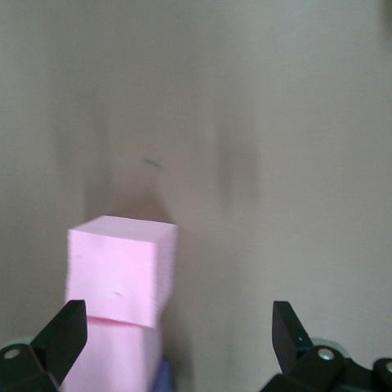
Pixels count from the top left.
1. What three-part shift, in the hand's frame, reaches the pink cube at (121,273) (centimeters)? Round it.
4 centimetres to the left, 1 centimetre up and 5 centimetres forward to get there.
